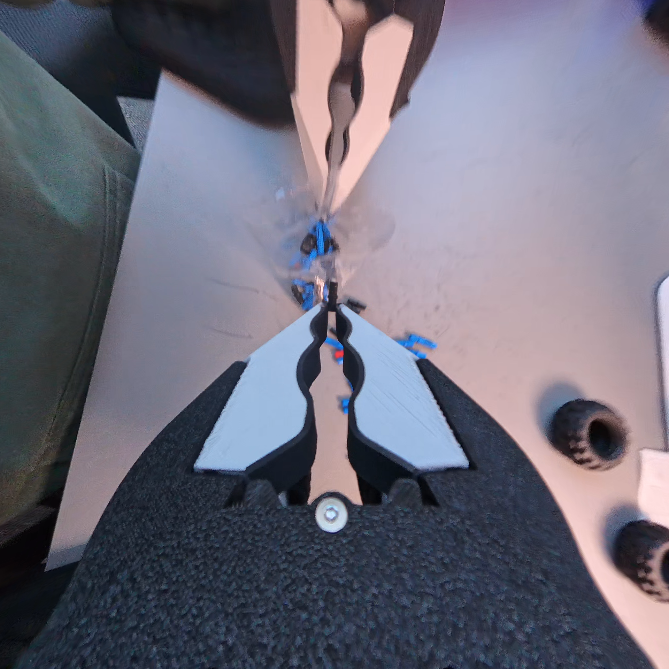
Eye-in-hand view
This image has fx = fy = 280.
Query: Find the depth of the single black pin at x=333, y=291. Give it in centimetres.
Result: 14.9 centimetres
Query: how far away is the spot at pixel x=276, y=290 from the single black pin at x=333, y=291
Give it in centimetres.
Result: 9.2 centimetres
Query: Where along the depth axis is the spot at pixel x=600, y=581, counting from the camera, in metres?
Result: 0.234 metres
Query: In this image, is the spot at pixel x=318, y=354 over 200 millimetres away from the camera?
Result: no
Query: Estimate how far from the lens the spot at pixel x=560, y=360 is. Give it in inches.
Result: 10.1 inches
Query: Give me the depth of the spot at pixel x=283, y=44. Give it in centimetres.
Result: 15.1 centimetres
